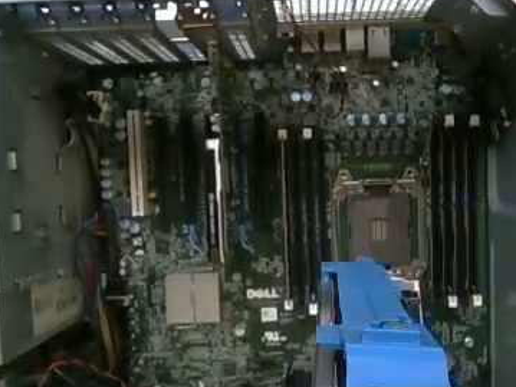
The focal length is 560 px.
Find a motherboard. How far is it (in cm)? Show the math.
Pixel: (250, 173)
Edges: (113, 230), (485, 211)
Size in pixels = √((485 - 113)² + (230 - 211)²) = 372 px
True size ≈ 31.2 cm
Depth = focal length × true size / size in pixels = 560 × 31.2 / 372 = 47.0 cm
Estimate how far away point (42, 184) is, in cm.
38.6
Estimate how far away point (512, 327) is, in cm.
42.4
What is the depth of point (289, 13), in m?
0.38
